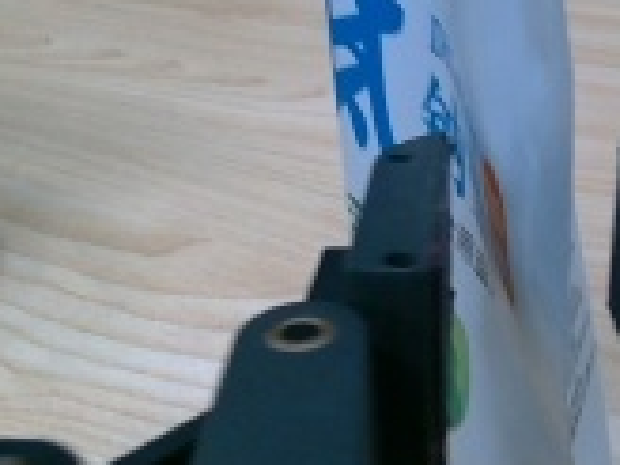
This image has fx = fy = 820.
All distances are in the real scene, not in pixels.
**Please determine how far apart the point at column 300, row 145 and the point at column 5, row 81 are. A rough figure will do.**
It's about 0.17 m.

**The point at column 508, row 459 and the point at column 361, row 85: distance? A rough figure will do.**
~0.06 m

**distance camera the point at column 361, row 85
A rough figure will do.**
Somewhere near 0.11 m.

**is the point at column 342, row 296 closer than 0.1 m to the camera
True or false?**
True.

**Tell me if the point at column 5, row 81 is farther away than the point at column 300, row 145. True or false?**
True.

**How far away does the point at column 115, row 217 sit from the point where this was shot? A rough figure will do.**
It's about 0.31 m away.

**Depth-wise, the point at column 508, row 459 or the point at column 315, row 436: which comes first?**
Should be the point at column 315, row 436.

